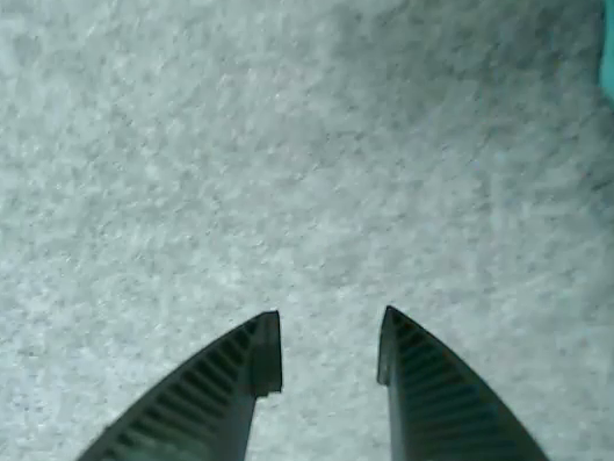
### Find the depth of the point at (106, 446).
0.085 meters

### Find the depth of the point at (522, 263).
0.215 meters

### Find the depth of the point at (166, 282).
0.238 meters

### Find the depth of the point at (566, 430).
0.229 meters

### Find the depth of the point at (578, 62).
0.194 meters

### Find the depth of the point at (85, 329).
0.249 meters

